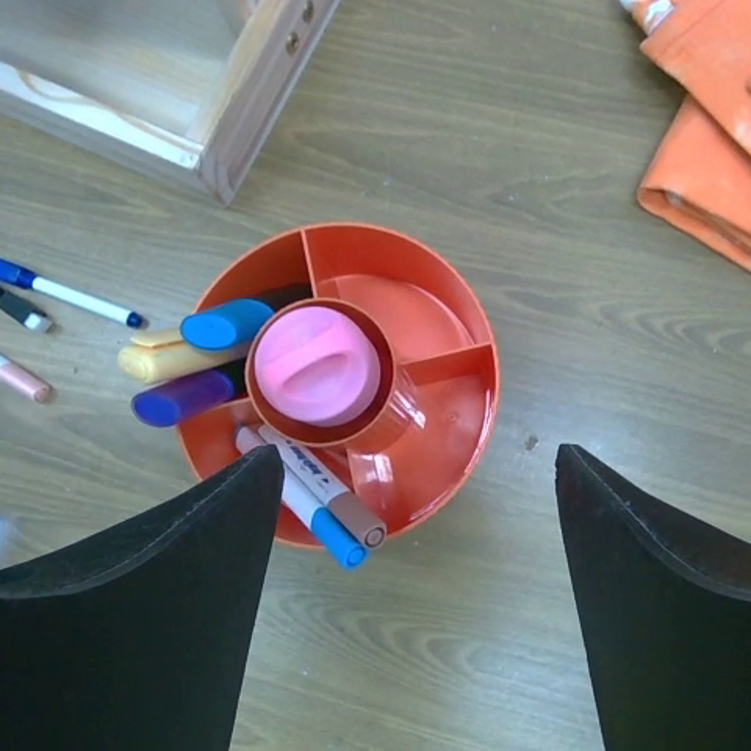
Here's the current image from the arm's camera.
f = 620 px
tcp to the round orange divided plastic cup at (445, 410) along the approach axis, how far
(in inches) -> The approach-axis offset between the TCP and the round orange divided plastic cup at (445, 410) is 5.0 inches.
